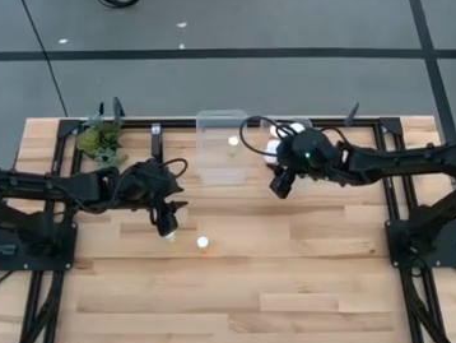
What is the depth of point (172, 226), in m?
0.895
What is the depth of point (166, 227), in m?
0.898
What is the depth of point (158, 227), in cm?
91.7
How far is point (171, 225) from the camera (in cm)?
89.6
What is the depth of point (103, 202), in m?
0.803
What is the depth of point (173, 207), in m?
0.932
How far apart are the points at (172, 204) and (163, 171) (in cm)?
8.9
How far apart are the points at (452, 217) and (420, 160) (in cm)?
18.4
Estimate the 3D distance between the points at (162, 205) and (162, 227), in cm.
5.5
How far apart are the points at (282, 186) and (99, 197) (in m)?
0.405
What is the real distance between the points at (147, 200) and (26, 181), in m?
0.248
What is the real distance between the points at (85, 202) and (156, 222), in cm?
18.0
